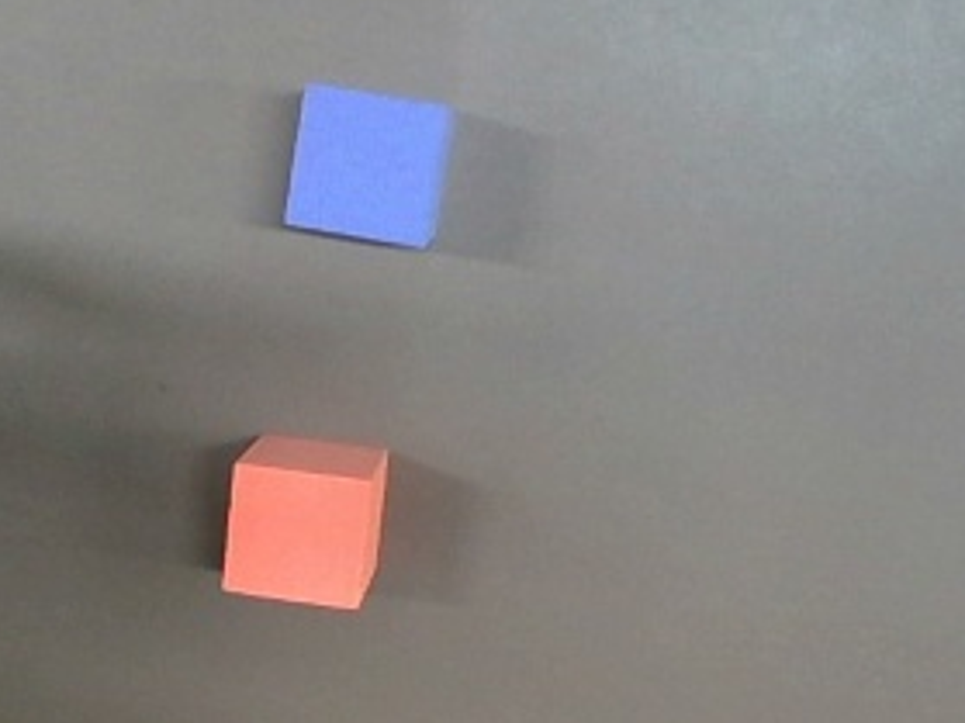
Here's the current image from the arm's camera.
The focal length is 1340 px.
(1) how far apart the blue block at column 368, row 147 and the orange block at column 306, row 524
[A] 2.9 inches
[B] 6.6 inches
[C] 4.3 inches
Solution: B
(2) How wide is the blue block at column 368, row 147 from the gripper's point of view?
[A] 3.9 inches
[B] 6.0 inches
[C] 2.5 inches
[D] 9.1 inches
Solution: C
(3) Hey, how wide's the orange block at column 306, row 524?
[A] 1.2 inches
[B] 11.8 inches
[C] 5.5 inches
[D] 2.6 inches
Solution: D
